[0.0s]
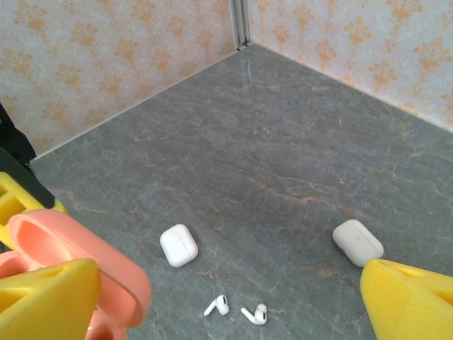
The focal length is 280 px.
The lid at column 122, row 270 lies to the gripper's left.
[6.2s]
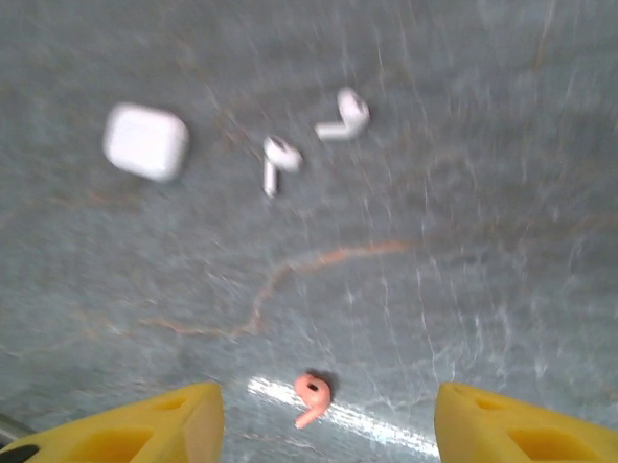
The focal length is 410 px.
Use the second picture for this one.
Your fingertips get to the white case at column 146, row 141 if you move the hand 11.9 cm left, 1.8 cm up and 20.1 cm forward.
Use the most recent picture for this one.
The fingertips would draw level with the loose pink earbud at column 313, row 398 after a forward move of 9.6 cm.
